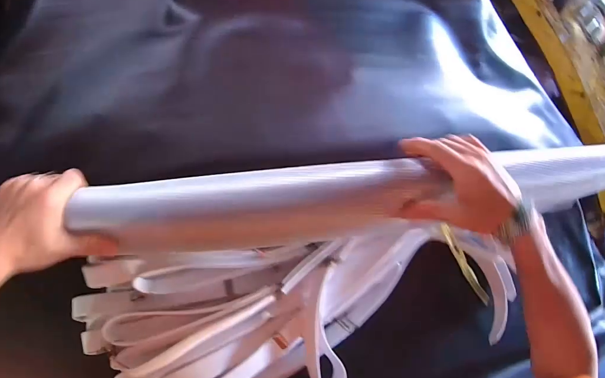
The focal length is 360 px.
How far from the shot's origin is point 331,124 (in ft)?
1.397

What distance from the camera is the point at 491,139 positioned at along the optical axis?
1.477ft

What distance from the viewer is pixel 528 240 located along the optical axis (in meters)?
0.317

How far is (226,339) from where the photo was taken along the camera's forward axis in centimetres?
37.3

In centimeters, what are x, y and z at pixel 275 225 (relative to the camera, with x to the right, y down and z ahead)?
(-2.7, 3.7, 36.5)

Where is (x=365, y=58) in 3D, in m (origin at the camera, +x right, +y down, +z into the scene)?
(0.102, -0.196, 0.527)

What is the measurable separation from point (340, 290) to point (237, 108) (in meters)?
0.252

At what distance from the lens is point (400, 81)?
0.501 metres

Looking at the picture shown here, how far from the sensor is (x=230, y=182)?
34.6cm

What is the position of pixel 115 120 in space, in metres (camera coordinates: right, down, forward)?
(-0.232, -0.083, 0.404)

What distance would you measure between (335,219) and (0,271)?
338mm

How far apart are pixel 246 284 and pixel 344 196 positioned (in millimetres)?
150

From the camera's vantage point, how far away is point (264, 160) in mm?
372

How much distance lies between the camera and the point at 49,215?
0.282 meters

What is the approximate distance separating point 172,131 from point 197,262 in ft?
0.505

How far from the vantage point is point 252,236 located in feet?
1.208
